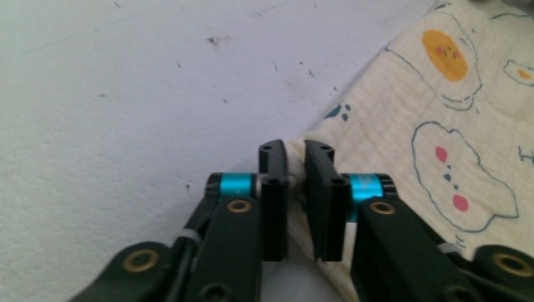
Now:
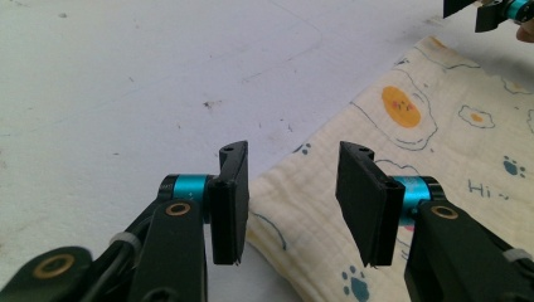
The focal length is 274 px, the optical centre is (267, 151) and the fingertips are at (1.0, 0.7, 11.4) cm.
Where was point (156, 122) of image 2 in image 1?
[151, 59]
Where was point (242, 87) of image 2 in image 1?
[253, 22]
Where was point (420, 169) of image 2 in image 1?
[466, 133]
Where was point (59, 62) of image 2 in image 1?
out of view
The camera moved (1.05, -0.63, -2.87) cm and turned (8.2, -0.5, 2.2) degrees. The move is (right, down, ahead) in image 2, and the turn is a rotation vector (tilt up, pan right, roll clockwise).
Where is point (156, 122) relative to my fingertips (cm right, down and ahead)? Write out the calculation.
Match in image 1: (151, 59)
Lens distortion: small
Without the rotation = (151, 59) rotated by (-8.2, 0.5, -2.2) degrees = (155, 105)
Shift in y = 105 - 122 = -17 px
Pixels from centre = 105 - 151 = -46 px
Depth = (focal length · move down - pixels from centre · move ahead) / shift = (274 · (-0.63) - (-46) · (-2.87)) / (-17) = (-172.62 - 132.02) / (-17) = -304.64 / (-17) = 17.9 cm
Right of the camera = (x - centre x) · depth / focal length = (156 - 267) · 17.9 / 274 = -7.3 cm
Down from the camera = (y - centre y) · depth / focal length = (122 - 151) · 17.9 / 274 = -1.9 cm
From the fingertips = (right, down, depth) - fingertips = (-7.3, -1.9, 17.9) - (1.0, 0.7, 11.4) = (-8.3, -2.6, 6.5) cm
If I closed now, would that point be between the fingertips? no
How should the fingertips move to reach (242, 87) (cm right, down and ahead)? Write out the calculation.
Match in image 1: (253, 22)
Lens distortion: small
Without the rotation = (253, 22) rotated by (-8.2, 0.5, -2.2) degrees = (252, 68)
Shift in y = 68 - 87 = -19 px
Pixels from centre = 68 - 151 = -83 px
Depth = (focal length · move down - pixels from centre · move ahead) / shift = (274 · (-0.63) - (-83) · (-2.87)) / (-19) = (-172.62 - 238.21) / (-19) = -410.83 / (-19) = 21.6 cm
Right of the camera = (x - centre x) · depth / focal length = (242 - 267) · 21.6 / 274 = -2.0 cm
Down from the camera = (y - centre y) · depth / focal length = (87 - 151) · 21.6 / 274 = -5.0 cm
From the fingertips = (right, down, depth) - fingertips = (-2.0, -5.0, 21.6) - (1.0, 0.7, 11.4) = (-3.0, -5.7, 10.2) cm
If I closed now, would that point be between the fingertips? no
